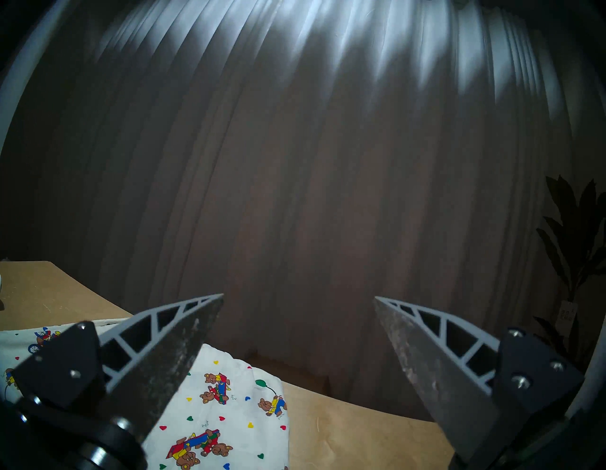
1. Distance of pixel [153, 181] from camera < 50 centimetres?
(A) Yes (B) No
(B)
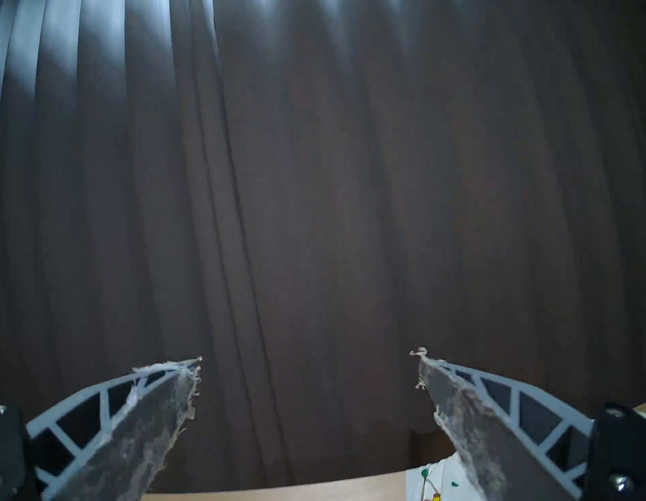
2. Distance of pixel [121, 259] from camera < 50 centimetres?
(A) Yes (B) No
(B)
